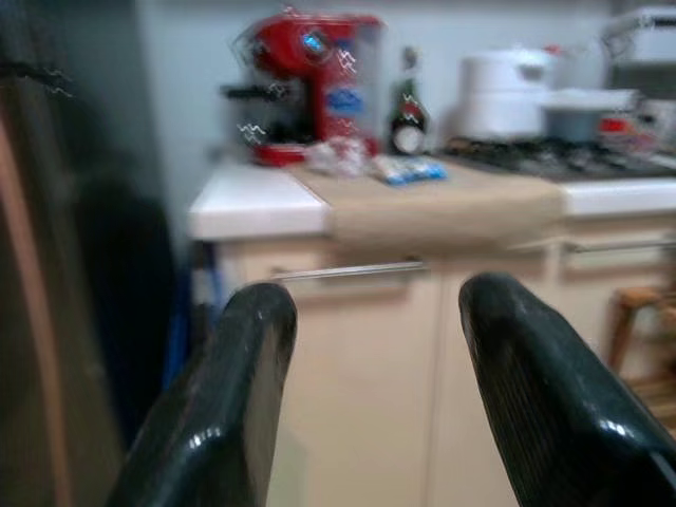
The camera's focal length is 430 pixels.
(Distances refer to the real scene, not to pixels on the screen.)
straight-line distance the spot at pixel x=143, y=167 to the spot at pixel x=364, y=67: 448 millimeters
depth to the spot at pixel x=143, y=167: 757 millimeters
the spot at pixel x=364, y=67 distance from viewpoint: 807 millimeters
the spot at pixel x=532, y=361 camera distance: 68 millimeters
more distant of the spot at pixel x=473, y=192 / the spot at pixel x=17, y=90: the spot at pixel x=473, y=192
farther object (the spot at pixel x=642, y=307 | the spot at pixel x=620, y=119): the spot at pixel x=620, y=119
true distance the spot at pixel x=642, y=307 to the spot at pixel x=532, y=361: 711 millimeters
